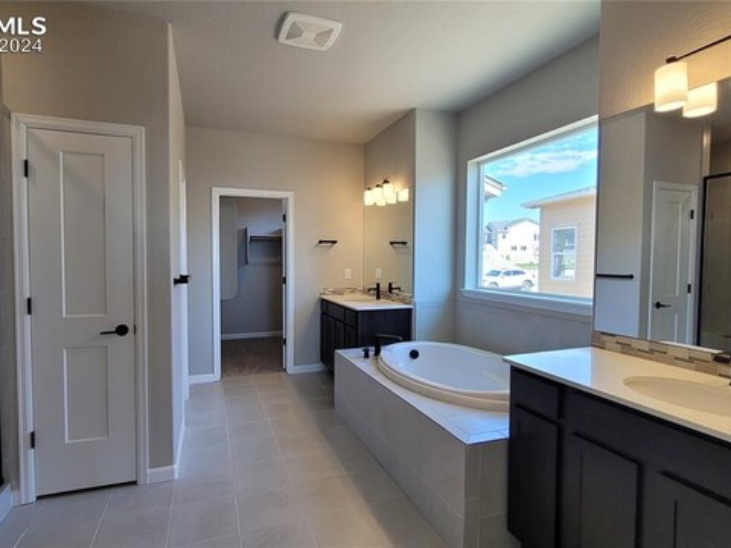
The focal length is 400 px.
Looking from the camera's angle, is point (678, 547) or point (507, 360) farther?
point (507, 360)

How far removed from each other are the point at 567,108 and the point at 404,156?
1.53 metres

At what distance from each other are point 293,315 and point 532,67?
10.7ft

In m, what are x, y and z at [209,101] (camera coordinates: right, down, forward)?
(-1.39, -1.53, 3.44)

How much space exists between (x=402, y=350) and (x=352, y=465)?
106 centimetres

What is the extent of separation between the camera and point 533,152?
127 inches

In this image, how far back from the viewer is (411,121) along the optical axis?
3799 mm

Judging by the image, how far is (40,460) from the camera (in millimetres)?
2051

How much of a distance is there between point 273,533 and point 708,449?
5.74 feet

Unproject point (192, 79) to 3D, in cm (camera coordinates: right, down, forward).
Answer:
(-136, -151, 302)

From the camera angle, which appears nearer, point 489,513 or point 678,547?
point 678,547

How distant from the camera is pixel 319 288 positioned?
466cm

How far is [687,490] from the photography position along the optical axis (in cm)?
117

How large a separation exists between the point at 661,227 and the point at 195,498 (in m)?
2.69

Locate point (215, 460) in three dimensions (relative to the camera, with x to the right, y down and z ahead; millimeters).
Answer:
(-989, 1223, 2544)

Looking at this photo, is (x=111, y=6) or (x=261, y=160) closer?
(x=111, y=6)

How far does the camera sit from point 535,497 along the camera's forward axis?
5.45 ft

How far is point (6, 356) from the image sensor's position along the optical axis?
198 centimetres

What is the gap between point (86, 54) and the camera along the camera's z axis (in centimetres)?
205

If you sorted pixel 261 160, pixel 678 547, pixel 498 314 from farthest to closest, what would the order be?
pixel 261 160, pixel 498 314, pixel 678 547

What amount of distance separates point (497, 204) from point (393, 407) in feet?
6.99

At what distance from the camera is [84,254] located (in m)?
2.10

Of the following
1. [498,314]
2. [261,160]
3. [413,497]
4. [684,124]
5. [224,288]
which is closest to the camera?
[684,124]
